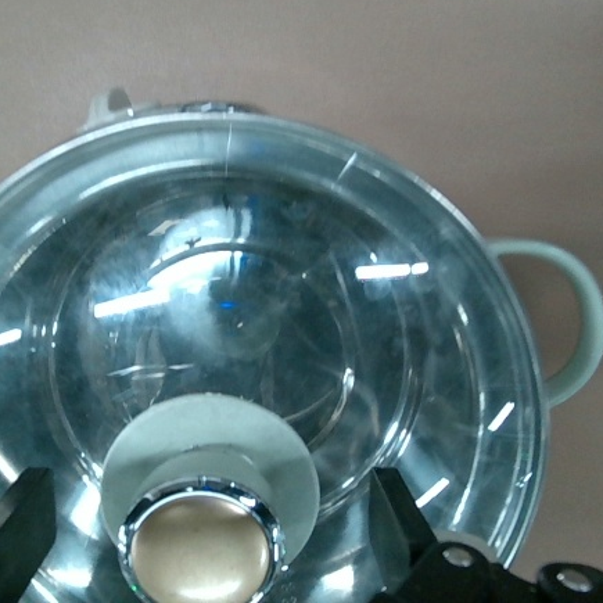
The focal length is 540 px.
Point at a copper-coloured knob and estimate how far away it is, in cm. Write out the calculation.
Position in the image: (203, 548)
Opposite edges: (129, 548), (271, 548)
Size in the image = 271 - 129 = 142 px
True size ~ 3.7 cm
Distance from the camera = focal length * true size / size in the image = 540 * 3.7 / 142 = 14.1 cm
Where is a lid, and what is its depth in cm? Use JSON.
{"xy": [216, 298], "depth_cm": 21.1}
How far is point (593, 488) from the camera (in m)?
0.35
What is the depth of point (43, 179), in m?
0.18
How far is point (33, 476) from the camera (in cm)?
14.2
